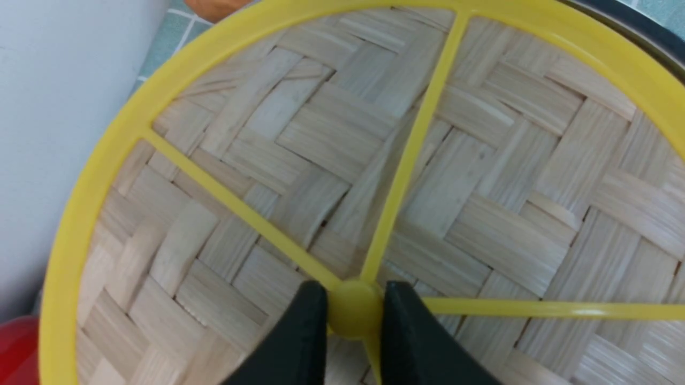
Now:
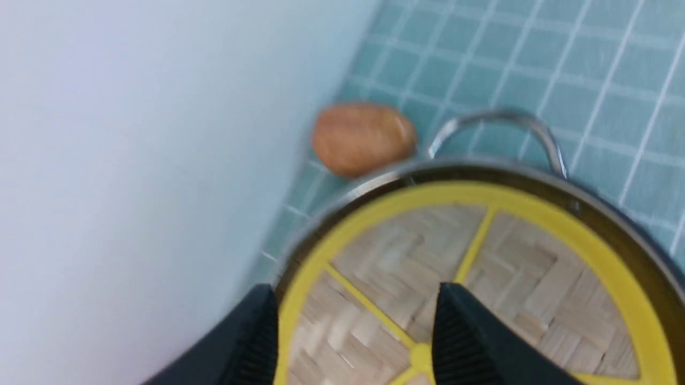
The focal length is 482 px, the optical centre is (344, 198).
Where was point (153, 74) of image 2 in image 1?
out of view
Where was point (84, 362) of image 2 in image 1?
out of view
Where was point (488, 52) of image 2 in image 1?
out of view
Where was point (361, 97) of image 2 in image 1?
out of view
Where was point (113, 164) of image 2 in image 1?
out of view
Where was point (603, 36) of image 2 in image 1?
out of view
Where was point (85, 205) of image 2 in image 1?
out of view
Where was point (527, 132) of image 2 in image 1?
out of view
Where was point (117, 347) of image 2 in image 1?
out of view
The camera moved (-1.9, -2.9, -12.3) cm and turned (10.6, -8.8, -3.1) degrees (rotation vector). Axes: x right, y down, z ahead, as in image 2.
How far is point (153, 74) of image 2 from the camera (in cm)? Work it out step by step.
Match in image 1: out of view, so can't triangulate
Depth by eye ~ 28.9 cm
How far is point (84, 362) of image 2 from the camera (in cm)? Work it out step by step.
Match in image 1: out of view, so can't triangulate
Depth by eye ~ 31.8 cm
